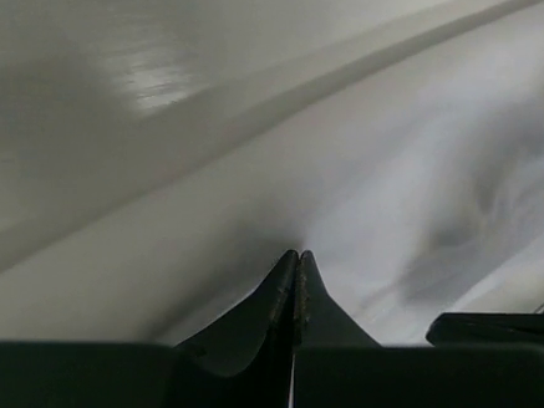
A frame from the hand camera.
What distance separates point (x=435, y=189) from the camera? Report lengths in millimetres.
190 mm

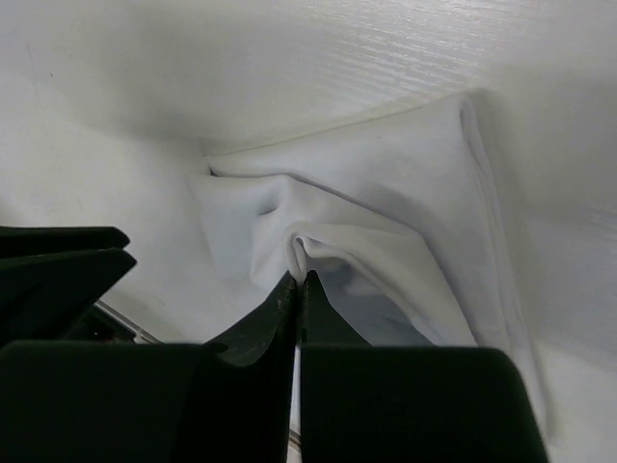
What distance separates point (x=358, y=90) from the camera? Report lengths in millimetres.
147 mm

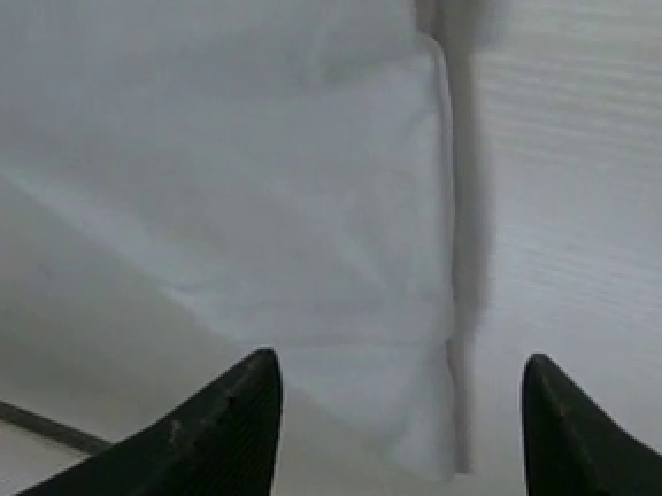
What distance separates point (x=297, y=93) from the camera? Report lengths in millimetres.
299 mm

